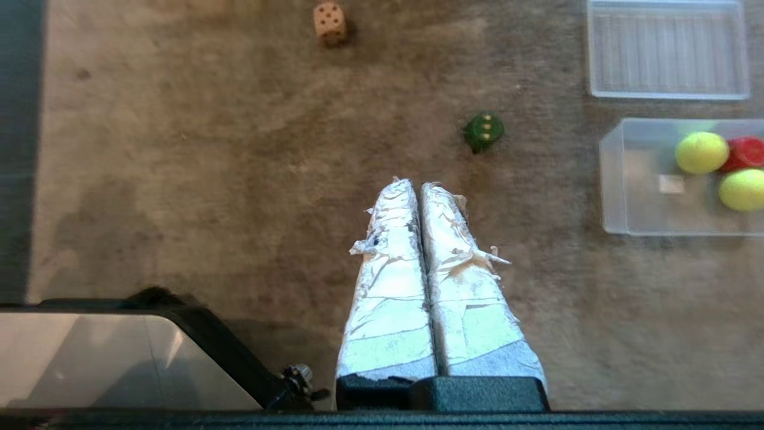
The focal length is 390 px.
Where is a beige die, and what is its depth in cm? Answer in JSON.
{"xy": [329, 23], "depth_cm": 63.7}
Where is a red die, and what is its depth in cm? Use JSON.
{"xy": [745, 151], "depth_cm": 61.5}
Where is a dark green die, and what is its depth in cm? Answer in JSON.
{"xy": [483, 131], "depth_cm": 61.1}
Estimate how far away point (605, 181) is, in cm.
64.1
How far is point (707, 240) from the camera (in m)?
0.650
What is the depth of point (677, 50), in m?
0.676
